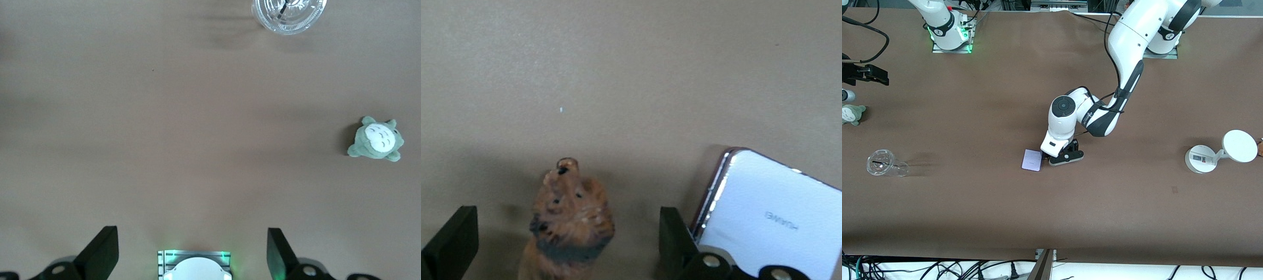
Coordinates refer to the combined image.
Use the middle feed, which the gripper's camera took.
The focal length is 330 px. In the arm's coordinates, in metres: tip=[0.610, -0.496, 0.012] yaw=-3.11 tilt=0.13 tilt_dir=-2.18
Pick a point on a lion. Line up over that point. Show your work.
Lion: at (567, 229)
Where the gripper would land: (569, 216)
Error right in the image ≈ -0.001 m
Error up in the image ≈ 0.012 m (as if seen from straight overhead; perspective puts the point's pixel below the landing spot)
Image right, in the arm's axes = (cos(yaw), sin(yaw)) = (cos(-3.11), sin(-3.11)) = (-1.000, -0.032)
Image up, in the arm's axes = (-sin(yaw), cos(yaw)) = (0.032, -1.000)
Move = error right · image right + error up · image up = -0.001 · (-1.000, -0.032) + 0.012 · (0.032, -1.000) = (0.001, -0.012) m
New position = tip + move = (0.610, -0.496) + (0.001, -0.012) = (0.611, -0.508) m
Distance to move = √(0.001² + (-0.012)²) = 0.012 m
Lined up before the move (within 0.02 m)? 0.012 < 0.02, so yes
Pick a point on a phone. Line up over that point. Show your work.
Phone: at (775, 220)
Where the gripper would land: (569, 216)
Error right in the image ≈ 0.115 m
Error up in the image ≈ -0.011 m
Image right, in the arm's axes = (cos(yaw), sin(yaw)) = (cos(-3.11), sin(-3.11)) = (-1.000, -0.032)
Image up, in the arm's axes = (-sin(yaw), cos(yaw)) = (0.032, -1.000)
Move = error right · image right + error up · image up = 0.115 · (-1.000, -0.032) + (-0.011) · (0.032, -1.000) = (-0.115, 0.007) m
New position = tip + move = (0.610, -0.496) + (-0.115, 0.007) = (0.495, -0.489) m
Distance to move = √((-0.115)² + 0.007²) = 0.115 m
Lined up before the move (within 0.02 m)? 0.115 ≥ 0.02, so no
